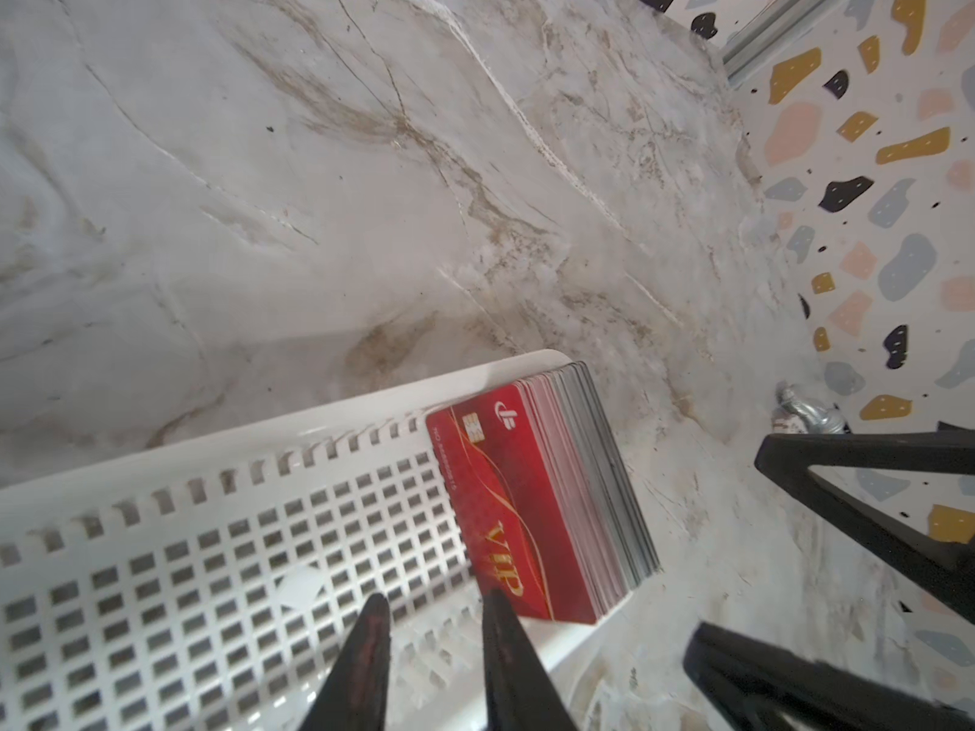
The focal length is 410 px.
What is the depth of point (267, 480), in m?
0.15
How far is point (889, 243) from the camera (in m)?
0.44
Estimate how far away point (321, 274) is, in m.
0.18
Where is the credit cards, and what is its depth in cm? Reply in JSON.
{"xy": [517, 507], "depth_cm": 16.0}
